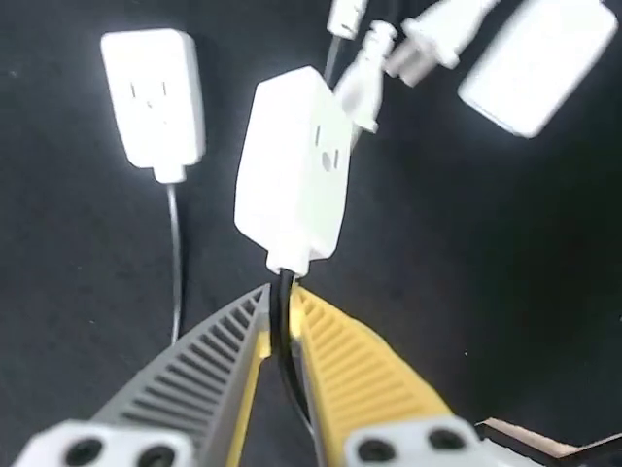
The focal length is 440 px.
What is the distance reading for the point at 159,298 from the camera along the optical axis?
223 millimetres

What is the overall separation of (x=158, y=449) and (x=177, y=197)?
0.465 ft

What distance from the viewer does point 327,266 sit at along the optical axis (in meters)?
0.214

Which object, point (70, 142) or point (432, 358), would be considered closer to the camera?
point (70, 142)

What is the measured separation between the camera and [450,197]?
199 mm

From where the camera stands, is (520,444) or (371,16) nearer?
(371,16)

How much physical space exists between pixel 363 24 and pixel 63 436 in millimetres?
160

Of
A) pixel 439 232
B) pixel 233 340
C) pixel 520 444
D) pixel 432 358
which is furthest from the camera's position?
pixel 520 444

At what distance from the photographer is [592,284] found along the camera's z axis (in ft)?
0.709

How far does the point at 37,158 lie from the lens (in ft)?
0.637

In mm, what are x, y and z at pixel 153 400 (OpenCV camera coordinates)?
(-28, 33, 85)

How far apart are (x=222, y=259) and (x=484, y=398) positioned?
16.4cm

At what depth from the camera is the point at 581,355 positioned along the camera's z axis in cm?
23.3

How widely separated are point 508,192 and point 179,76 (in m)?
0.146

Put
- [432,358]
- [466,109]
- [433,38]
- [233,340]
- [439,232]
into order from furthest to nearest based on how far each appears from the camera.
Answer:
[432,358], [439,232], [466,109], [433,38], [233,340]

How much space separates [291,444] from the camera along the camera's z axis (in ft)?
0.865

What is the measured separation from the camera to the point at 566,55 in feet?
0.519

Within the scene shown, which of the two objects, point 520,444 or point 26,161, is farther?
point 520,444

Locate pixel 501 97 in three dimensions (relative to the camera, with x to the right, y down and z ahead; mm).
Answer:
(74, -48, 163)

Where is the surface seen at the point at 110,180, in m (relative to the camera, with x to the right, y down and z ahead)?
(-0.084, -0.021, 0.198)

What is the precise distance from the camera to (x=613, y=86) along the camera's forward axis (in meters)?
0.178

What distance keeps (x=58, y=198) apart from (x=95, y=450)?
0.158 metres

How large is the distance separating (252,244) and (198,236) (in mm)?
25
